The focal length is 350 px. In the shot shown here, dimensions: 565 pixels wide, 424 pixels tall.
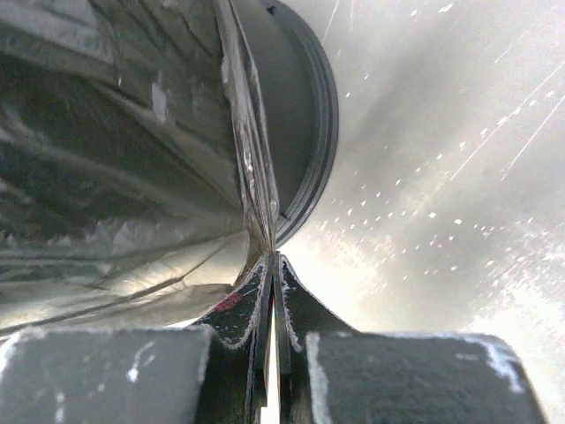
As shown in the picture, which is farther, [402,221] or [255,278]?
[402,221]

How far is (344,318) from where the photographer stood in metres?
0.259

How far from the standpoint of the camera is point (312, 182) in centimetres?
26.1

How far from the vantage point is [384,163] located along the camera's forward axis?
23.8cm

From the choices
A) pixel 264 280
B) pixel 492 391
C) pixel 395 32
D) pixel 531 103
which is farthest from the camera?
pixel 395 32

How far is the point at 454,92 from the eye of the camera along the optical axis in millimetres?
216

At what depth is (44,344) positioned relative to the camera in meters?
0.032

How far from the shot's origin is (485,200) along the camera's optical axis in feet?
0.693

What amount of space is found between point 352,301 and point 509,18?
203 millimetres

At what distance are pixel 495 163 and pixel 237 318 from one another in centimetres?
19.6

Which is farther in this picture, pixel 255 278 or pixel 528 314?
pixel 528 314

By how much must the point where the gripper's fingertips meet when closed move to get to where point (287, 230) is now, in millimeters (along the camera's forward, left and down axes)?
(123, -8, -8)

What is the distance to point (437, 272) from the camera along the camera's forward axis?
0.227 metres

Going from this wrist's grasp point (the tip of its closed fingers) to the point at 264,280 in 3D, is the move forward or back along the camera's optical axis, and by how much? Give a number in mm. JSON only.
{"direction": "back", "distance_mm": 38}

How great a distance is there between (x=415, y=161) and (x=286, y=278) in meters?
0.155

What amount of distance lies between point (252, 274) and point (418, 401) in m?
0.092

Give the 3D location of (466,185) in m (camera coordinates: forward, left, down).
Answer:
(0.216, -0.116, -0.018)

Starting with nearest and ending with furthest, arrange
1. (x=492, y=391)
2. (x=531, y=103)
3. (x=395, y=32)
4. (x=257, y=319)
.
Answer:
(x=492, y=391)
(x=257, y=319)
(x=531, y=103)
(x=395, y=32)

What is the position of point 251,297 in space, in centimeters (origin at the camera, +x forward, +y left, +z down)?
(9.7, 0.9, 2.3)

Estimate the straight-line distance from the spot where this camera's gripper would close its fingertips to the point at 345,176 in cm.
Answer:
12.4

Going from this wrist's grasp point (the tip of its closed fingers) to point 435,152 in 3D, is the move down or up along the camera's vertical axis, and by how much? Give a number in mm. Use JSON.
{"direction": "up", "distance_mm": 61}

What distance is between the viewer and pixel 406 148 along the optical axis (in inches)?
9.08

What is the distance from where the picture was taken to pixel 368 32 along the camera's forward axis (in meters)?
0.237

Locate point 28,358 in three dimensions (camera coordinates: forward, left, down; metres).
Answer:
(0.032, 0.023, 0.013)

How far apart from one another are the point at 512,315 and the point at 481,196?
75mm

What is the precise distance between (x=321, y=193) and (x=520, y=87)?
0.138 m
